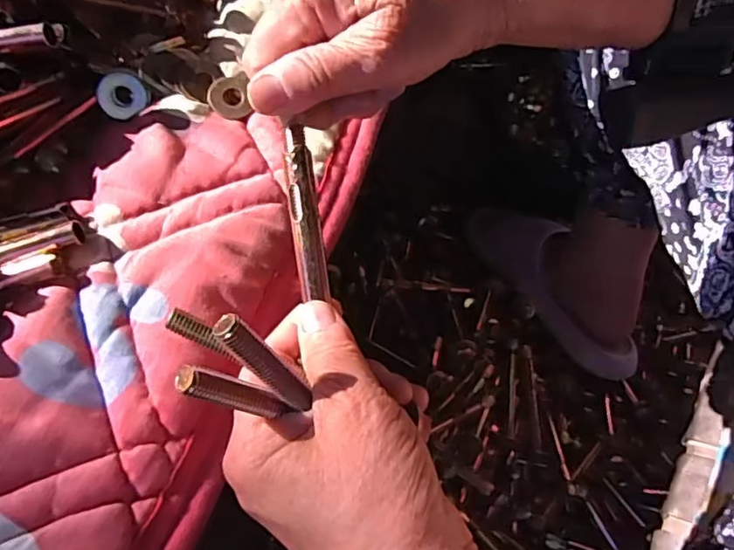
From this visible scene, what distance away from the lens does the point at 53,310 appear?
0.779 ft

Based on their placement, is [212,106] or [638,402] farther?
[638,402]

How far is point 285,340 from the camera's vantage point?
225mm

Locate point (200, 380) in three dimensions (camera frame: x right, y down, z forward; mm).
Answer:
(-51, 32, 172)

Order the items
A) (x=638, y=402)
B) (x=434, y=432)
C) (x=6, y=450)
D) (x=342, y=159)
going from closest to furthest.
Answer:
1. (x=6, y=450)
2. (x=342, y=159)
3. (x=434, y=432)
4. (x=638, y=402)

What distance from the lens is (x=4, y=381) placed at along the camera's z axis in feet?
0.713

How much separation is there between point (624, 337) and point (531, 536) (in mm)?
211

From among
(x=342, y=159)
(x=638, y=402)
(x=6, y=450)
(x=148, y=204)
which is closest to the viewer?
(x=6, y=450)

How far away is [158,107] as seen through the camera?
29.8 centimetres

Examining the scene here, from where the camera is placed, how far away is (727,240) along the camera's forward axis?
1.175 ft

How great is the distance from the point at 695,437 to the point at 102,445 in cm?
38.5

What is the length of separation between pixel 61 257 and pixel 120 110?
0.098 metres

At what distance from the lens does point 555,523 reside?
510mm

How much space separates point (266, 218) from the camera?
27.5 centimetres

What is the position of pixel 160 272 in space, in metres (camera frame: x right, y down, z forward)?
(-0.091, -0.001, 0.249)

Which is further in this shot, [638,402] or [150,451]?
[638,402]

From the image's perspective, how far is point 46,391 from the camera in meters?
0.220

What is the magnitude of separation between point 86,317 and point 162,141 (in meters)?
0.095

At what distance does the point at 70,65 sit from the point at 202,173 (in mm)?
105

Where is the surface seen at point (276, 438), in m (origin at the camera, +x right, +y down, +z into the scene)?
(-0.030, 0.054, 0.186)

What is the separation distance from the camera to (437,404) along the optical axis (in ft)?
1.672

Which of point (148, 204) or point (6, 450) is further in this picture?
point (148, 204)

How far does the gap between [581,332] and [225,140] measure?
427 mm
